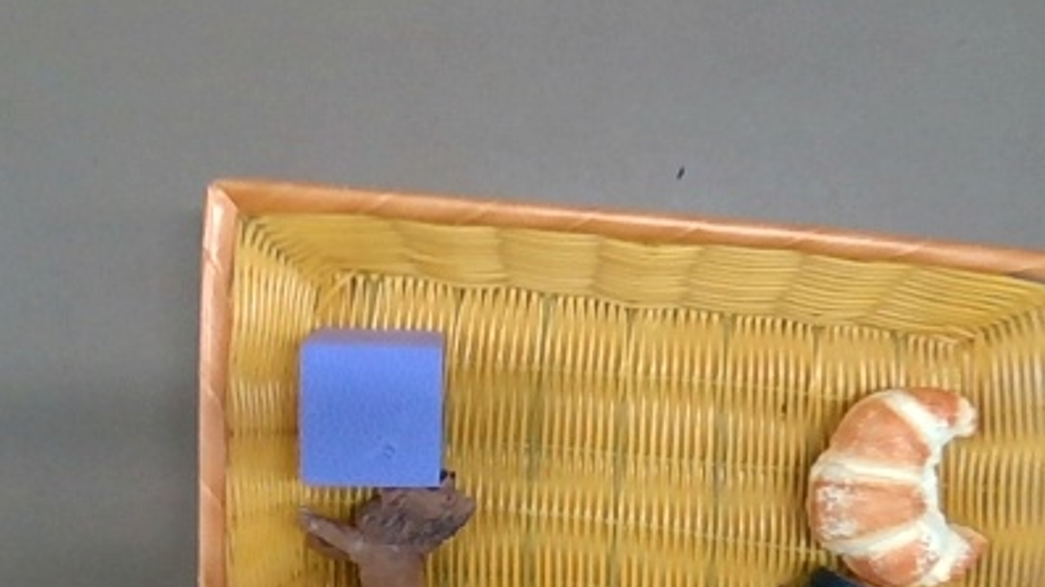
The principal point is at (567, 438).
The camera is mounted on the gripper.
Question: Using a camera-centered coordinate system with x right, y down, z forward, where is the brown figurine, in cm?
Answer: (-7.3, 4.0, 46.7)

